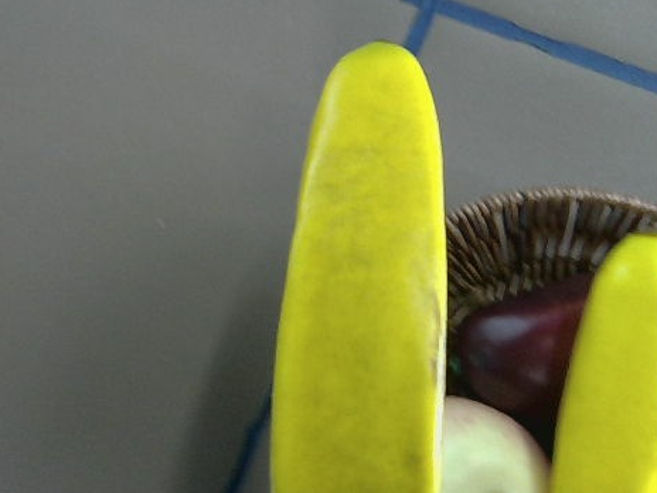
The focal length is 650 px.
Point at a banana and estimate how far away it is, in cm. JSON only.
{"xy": [360, 367], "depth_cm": 11.6}
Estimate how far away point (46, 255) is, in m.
0.39
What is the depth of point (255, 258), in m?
0.37
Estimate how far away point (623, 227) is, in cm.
31.0
